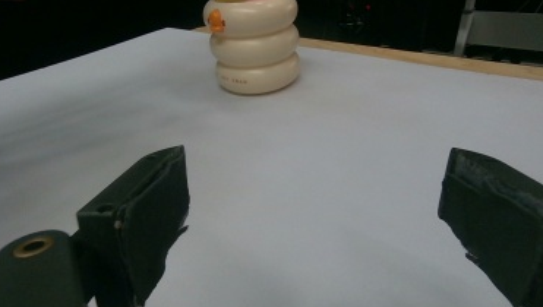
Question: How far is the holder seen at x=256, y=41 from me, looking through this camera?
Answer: Along the camera's viewing axis, the holder seen at x=256, y=41 is 32.6 cm out.

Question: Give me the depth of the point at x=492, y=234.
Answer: The point at x=492, y=234 sits 7.2 cm from the camera.

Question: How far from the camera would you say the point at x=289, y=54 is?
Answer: From the lens, the point at x=289, y=54 is about 35.1 cm away.

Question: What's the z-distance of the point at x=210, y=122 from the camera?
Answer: The picture puts the point at x=210, y=122 at a depth of 32.5 cm.

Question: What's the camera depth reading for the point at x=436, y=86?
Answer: The estimated depth of the point at x=436, y=86 from the camera is 33.8 cm.

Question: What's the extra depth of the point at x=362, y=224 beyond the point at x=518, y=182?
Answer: The depth of the point at x=362, y=224 exceeds that of the point at x=518, y=182 by 13.0 cm.

